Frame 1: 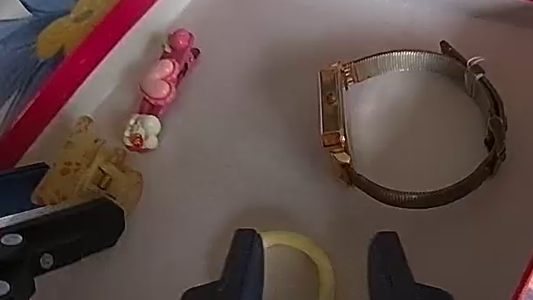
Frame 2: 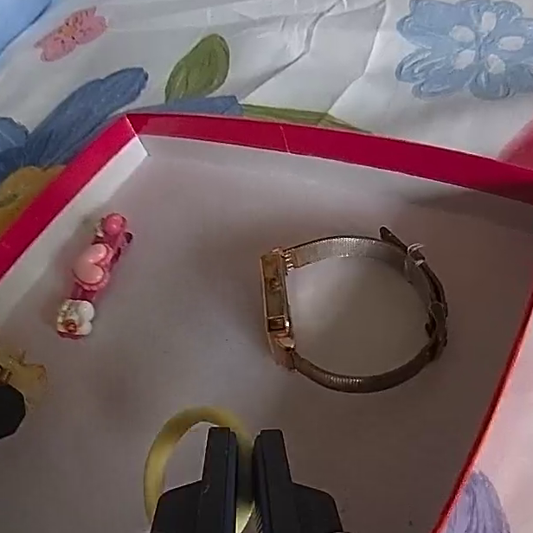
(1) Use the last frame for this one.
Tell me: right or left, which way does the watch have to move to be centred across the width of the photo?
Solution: left
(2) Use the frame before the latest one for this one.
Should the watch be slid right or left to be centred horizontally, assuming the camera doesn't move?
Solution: left
